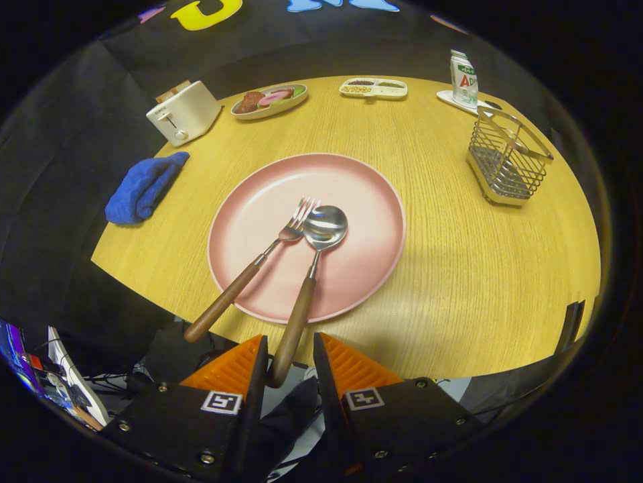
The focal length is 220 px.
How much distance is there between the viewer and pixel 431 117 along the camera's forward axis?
11.79 inches

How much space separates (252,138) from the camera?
0.359m

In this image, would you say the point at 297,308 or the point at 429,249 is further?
the point at 429,249

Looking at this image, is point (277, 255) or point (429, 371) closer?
point (429, 371)

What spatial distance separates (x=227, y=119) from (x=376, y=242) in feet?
1.735

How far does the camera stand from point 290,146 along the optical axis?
0.319 meters

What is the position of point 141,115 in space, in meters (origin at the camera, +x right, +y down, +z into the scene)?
(-0.709, -0.625, 0.486)

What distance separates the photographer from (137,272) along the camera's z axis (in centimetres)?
26.5

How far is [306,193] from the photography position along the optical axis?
0.829ft

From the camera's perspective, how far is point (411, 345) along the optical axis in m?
0.162

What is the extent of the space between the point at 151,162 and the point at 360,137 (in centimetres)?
38.4

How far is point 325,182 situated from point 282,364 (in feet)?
0.731

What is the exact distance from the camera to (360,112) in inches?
13.22

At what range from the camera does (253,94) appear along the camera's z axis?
1.369ft

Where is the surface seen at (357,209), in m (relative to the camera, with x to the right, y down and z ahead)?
(0.039, -0.039, 0.230)

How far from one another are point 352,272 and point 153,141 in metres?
1.019

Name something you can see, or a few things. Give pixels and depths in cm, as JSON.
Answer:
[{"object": "round pink plate", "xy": [365, 202], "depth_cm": 22.9}, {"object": "wooden-handled steel spoon", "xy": [310, 282], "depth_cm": 17.9}]

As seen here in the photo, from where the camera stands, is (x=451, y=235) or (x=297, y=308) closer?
(x=297, y=308)
